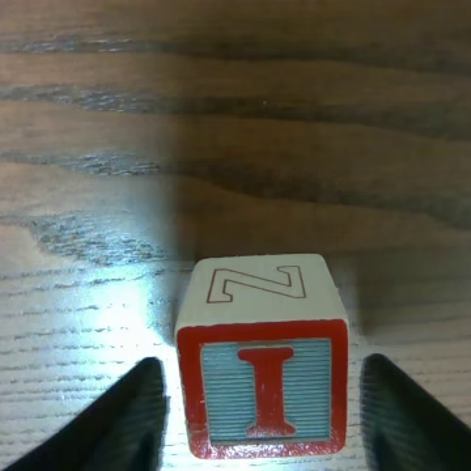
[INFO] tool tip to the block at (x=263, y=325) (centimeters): 2.9
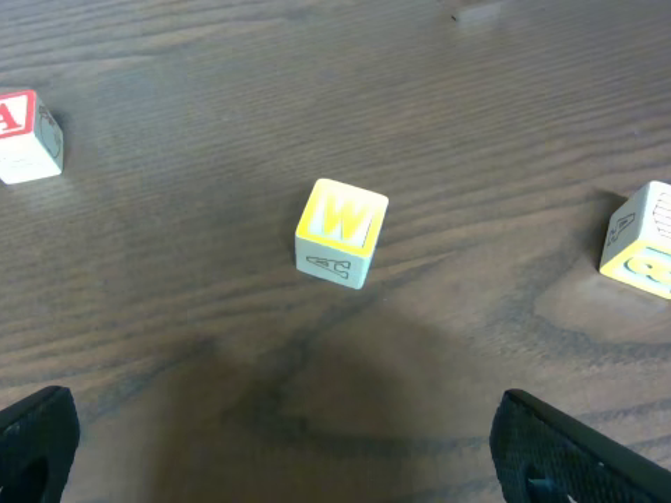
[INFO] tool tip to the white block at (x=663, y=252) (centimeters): 16.3
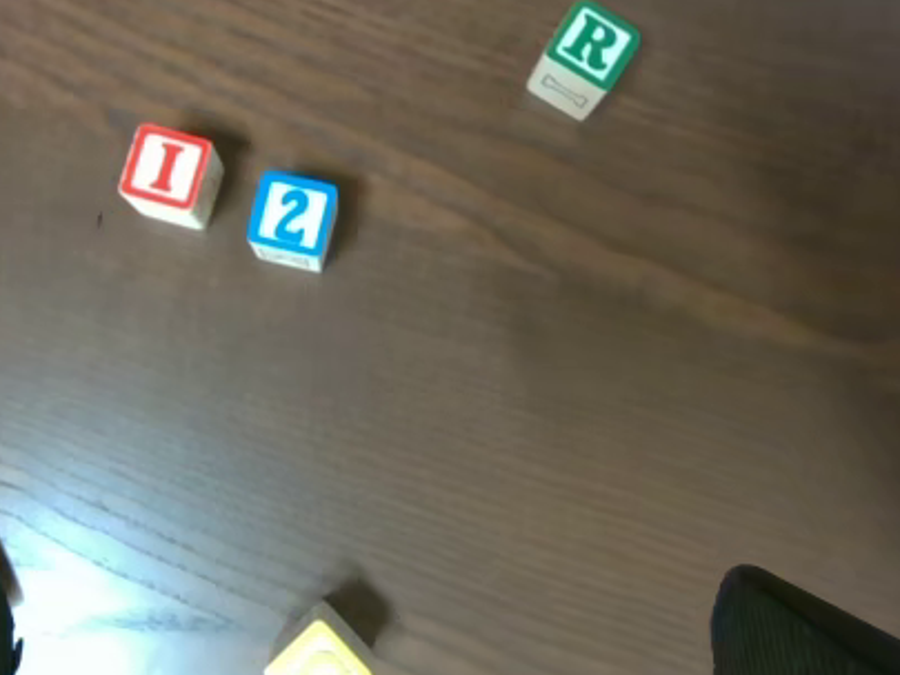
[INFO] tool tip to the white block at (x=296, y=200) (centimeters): 20.9
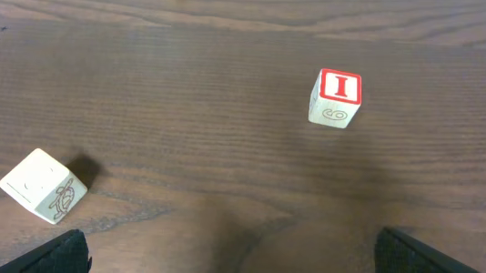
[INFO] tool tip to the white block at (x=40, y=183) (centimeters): 13.1
